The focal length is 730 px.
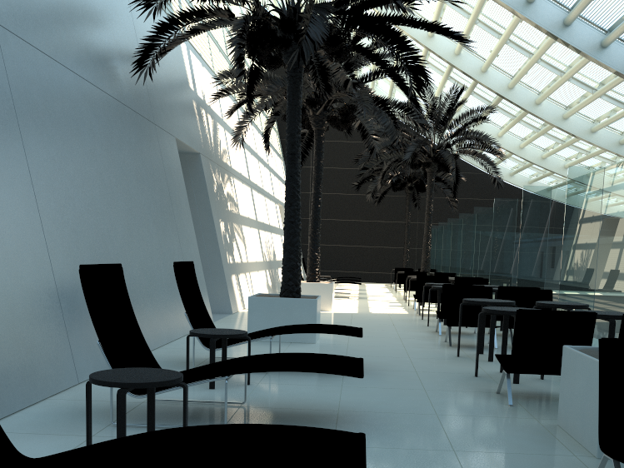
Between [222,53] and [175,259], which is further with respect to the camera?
[222,53]

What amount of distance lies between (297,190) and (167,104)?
3.41 m

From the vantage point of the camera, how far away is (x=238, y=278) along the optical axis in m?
16.5

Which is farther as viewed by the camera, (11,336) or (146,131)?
(146,131)

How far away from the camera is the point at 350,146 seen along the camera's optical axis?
35.8 m

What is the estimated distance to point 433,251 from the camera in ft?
98.5

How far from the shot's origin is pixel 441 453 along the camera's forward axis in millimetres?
4644

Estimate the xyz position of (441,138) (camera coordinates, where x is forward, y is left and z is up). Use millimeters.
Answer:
(24137, -4199, 3047)

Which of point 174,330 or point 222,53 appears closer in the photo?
point 174,330

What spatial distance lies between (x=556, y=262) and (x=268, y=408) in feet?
25.9

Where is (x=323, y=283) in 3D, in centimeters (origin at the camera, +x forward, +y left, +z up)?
(1651, -26, -113)

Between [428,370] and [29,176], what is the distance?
15.2ft

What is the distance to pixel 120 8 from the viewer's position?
11.4 metres

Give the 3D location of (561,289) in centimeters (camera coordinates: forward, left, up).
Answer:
(1020, -355, -78)

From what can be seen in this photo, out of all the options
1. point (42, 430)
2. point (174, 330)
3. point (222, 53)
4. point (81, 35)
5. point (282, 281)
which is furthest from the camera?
point (222, 53)

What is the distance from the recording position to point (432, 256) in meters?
30.0

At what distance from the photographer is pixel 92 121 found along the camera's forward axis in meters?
8.93

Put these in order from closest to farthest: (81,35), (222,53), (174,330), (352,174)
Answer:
(81,35) < (174,330) < (222,53) < (352,174)

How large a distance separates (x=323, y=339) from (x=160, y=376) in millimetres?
6755

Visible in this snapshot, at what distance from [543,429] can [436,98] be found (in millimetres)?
18188

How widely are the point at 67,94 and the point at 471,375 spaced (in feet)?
17.6

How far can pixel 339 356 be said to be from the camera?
5.91 meters

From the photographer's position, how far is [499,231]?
15.9 metres
